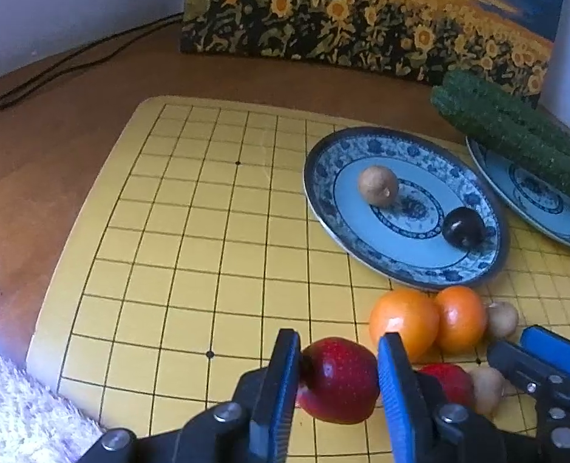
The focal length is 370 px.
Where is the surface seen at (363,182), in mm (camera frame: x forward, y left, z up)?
(224, -48, 30)

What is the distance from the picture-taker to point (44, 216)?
20.0cm

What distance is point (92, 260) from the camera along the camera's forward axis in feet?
0.603

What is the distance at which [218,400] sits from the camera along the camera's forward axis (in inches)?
5.84

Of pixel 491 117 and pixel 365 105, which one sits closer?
pixel 491 117

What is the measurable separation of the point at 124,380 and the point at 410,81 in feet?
1.399

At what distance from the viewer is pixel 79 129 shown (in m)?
0.260

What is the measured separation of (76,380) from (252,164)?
17.4 centimetres

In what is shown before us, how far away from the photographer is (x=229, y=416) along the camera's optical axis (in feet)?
0.253

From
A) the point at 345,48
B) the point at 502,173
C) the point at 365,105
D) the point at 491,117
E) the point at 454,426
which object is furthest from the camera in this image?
the point at 345,48

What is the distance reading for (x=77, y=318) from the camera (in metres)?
0.161

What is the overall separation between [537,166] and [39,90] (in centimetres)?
47.5

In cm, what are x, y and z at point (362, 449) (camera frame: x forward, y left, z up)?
(14.1, -3.1, -9.6)

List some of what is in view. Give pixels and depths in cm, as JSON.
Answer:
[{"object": "yellow grid mat", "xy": [181, 256], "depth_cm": 19.5}, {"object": "red fruit", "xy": [342, 384], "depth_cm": 11.3}]

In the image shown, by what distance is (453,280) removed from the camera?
0.198m

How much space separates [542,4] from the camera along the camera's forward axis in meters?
0.353

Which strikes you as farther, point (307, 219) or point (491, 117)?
point (491, 117)

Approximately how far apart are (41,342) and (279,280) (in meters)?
0.130
